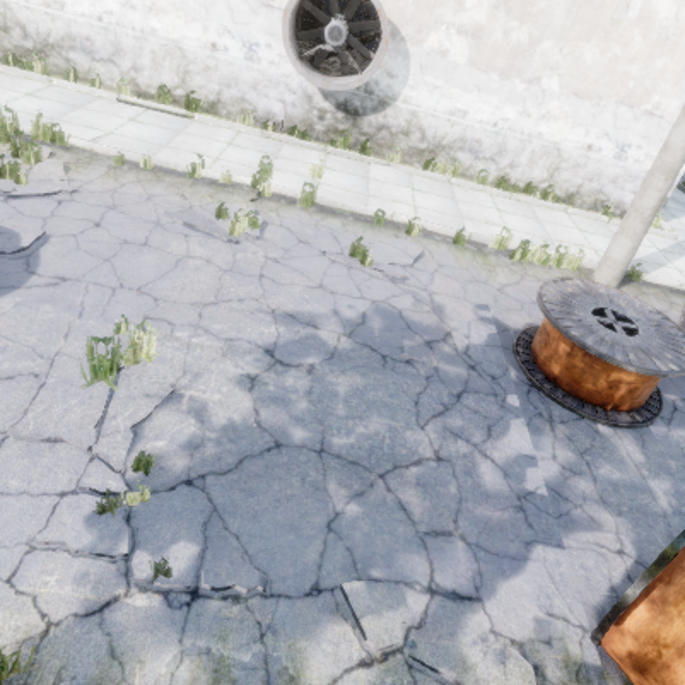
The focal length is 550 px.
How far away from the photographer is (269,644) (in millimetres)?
3857

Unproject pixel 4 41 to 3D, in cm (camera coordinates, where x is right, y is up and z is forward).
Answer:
(-736, 662, 1216)

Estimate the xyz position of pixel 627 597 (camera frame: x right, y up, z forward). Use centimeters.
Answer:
(173, -153, 329)

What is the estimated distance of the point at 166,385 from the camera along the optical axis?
5513 millimetres

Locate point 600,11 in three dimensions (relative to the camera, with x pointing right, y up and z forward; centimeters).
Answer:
(553, 711, 1085)

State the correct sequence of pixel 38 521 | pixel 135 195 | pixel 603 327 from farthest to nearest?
pixel 135 195, pixel 603 327, pixel 38 521

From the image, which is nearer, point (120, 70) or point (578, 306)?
point (578, 306)

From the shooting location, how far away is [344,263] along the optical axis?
8.32 m

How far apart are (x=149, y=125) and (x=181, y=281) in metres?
5.92

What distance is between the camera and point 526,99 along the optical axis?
39.4 feet

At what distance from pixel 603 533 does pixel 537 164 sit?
10184 millimetres

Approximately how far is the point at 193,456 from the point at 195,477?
0.73 feet

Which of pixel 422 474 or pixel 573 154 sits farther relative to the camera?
pixel 573 154

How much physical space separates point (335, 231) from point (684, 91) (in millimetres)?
9200

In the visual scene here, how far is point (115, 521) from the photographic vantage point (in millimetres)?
4302

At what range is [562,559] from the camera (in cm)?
484

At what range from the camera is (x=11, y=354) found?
5484 millimetres

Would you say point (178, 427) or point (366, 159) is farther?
point (366, 159)

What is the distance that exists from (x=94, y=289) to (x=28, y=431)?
7.32ft

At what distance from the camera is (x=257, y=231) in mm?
8388

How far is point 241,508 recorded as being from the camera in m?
4.64

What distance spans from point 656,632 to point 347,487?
2.57 metres

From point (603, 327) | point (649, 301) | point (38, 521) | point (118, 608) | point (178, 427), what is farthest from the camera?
point (649, 301)
